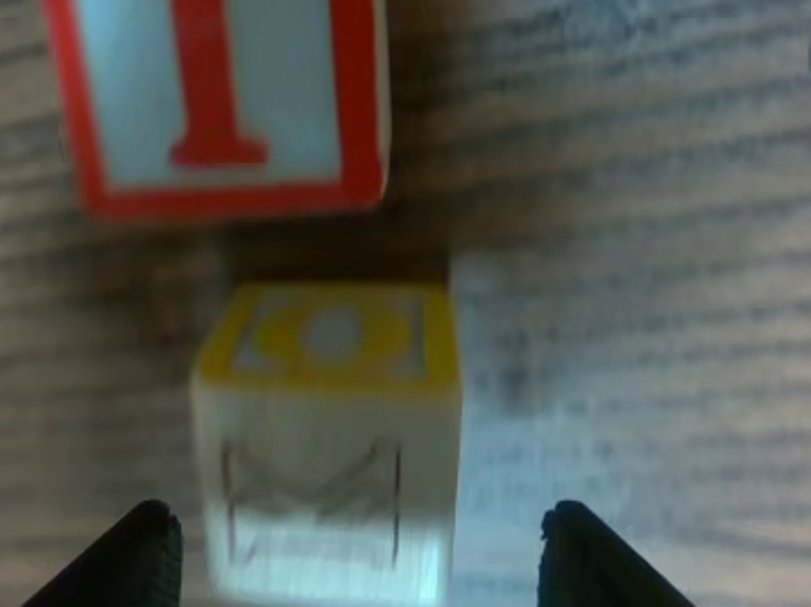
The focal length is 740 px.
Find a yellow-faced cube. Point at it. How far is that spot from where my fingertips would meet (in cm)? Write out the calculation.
Where the fingertips would meet: at (341, 543), depth ≈ 9.5 cm
Yellow-faced cube: at (329, 381), depth ≈ 8.0 cm
Forward = object depth − fingertip depth = 8.0 − 9.5 = -1.5 cm
Right of the fingertips ≈ -0.1 cm
Down from the fingertips ≈ -2.3 cm
Straight-line distance = √(forward² + right² + down²) = √((-1.5)² + (-0.1)² + (-2.3)²) = 2.7 cm
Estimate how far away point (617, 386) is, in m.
0.11
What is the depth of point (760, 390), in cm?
10.6
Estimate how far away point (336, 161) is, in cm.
6.8
